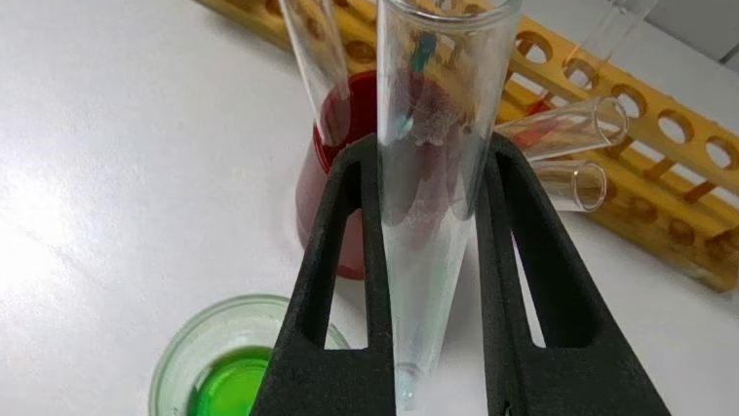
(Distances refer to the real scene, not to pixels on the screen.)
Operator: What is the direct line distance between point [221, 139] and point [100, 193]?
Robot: ~7 centimetres
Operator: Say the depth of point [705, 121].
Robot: ~35 centimetres
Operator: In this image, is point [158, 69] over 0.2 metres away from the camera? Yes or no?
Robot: yes
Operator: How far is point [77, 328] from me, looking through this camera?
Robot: ~30 centimetres
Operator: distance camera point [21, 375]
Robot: ~28 centimetres
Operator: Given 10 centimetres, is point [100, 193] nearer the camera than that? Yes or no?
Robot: no
